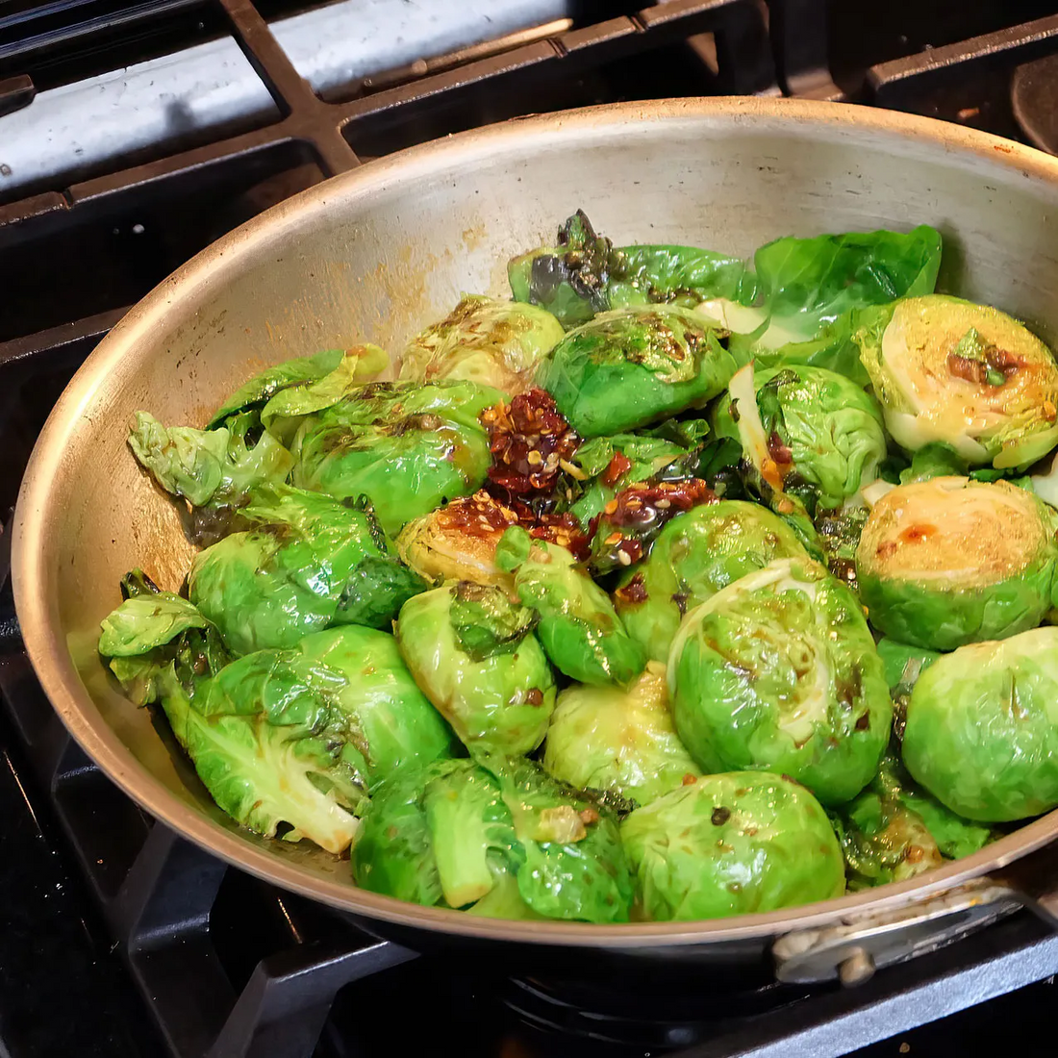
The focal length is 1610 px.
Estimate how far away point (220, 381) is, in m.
0.34
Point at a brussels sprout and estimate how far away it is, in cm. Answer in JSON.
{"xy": [492, 845], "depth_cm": 25.8}
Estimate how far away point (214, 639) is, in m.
0.30
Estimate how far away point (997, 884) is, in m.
0.24
